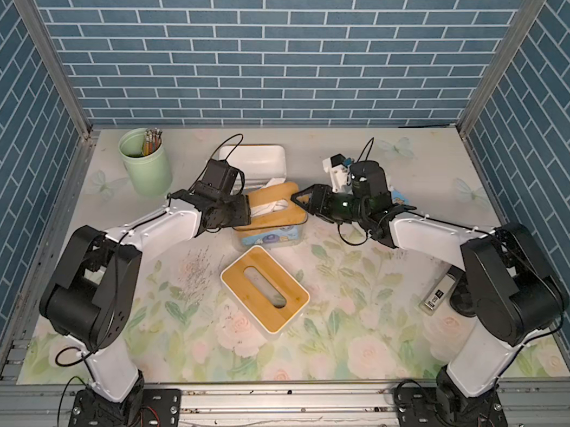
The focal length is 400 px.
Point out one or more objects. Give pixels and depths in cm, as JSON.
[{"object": "bundle of coloured pencils", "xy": [152, 137], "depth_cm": 95.8}, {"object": "green pencil cup", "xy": [150, 174], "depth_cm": 101.9}]
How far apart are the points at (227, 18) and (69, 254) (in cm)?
69.7
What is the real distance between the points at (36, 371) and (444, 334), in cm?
84.6
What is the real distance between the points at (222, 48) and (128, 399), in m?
0.805
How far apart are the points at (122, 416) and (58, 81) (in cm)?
84.8
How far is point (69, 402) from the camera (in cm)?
75.2
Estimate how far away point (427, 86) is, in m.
1.158
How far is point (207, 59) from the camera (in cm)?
107.9
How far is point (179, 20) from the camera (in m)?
0.990
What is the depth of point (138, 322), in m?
0.861
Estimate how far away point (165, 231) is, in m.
0.580
